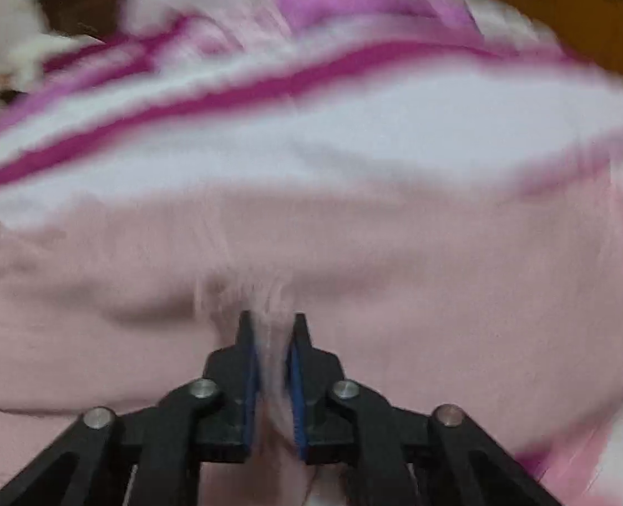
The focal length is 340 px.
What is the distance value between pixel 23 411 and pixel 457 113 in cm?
40.6

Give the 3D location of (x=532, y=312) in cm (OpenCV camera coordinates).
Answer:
(12.6, 3.5, 16.1)

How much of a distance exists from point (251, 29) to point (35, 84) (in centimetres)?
131.8

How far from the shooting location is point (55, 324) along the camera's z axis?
0.178 metres

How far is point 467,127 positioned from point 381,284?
0.178m

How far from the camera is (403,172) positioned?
0.244 meters

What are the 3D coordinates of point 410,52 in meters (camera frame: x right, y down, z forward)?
(0.147, -0.276, 0.406)

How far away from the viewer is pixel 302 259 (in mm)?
198

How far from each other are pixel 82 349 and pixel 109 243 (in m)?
0.090

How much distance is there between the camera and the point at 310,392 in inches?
3.45

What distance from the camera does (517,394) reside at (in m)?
0.138

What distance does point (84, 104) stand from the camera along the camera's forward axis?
1.768 feet

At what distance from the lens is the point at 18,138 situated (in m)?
0.513

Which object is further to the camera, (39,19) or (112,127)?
(39,19)

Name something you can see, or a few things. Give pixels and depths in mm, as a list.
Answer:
- sweater (395,278): 184 mm

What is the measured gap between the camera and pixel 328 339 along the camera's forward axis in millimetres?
164

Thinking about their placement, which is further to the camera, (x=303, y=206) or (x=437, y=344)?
(x=303, y=206)

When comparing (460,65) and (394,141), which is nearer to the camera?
(394,141)
